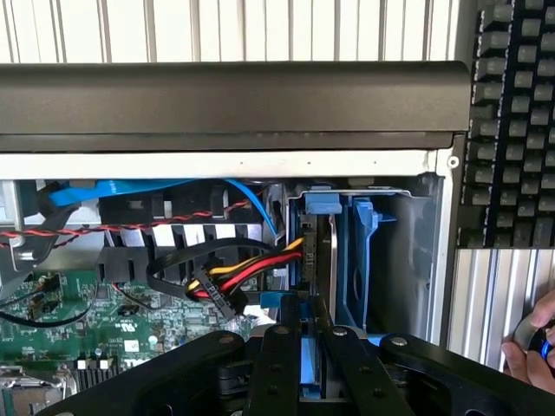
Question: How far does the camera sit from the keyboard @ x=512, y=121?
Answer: Approx. 0.28 m

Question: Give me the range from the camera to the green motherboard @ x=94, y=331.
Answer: Approx. 0.32 m

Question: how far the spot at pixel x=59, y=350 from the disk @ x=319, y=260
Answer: Approx. 0.30 m

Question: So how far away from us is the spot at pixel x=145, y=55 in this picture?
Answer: Approx. 0.30 m

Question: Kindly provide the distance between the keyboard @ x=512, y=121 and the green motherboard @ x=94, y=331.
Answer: Approx. 0.41 m

